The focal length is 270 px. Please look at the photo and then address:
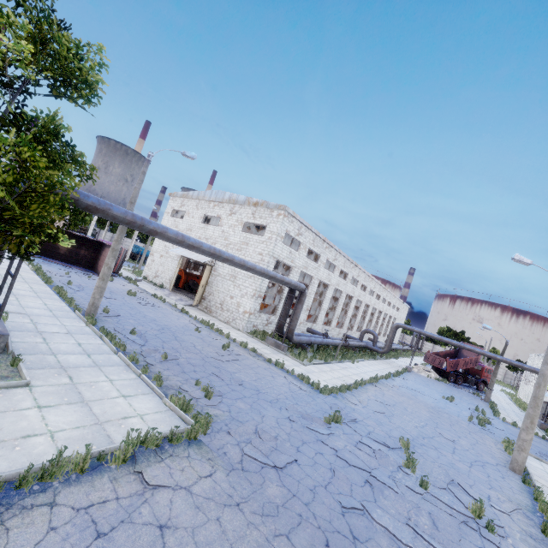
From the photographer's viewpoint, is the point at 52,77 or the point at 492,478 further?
the point at 492,478

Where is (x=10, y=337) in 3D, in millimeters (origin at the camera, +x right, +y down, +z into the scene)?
(-8513, 2063, 8859)

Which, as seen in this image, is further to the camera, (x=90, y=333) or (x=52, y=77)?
(x=90, y=333)

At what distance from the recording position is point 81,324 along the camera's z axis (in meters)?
12.5

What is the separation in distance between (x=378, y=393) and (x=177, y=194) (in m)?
30.0

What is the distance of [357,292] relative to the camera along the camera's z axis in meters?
42.0

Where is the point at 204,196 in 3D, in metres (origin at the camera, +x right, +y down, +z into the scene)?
(-7.76, -8.62, 30.47)

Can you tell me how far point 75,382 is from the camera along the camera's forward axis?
7.93 m

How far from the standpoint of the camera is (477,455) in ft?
43.7

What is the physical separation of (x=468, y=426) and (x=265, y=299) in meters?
35.0

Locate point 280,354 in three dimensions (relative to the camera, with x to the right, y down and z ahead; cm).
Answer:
(47, 583, 1994)

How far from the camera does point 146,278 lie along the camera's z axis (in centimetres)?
3362

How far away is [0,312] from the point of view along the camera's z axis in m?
8.06

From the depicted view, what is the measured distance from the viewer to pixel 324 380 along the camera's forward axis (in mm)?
16984

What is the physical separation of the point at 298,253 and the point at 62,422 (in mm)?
22647

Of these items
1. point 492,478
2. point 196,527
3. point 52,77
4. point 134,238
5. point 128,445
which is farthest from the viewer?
point 134,238

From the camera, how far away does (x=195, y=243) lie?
12.4 meters

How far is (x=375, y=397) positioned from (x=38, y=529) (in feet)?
55.3

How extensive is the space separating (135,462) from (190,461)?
1225 millimetres

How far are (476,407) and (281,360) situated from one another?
18742 mm

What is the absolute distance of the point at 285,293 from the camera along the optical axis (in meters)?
26.9

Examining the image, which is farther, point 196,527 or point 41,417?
point 41,417

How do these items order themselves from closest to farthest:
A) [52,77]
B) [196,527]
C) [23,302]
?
[196,527] < [52,77] < [23,302]
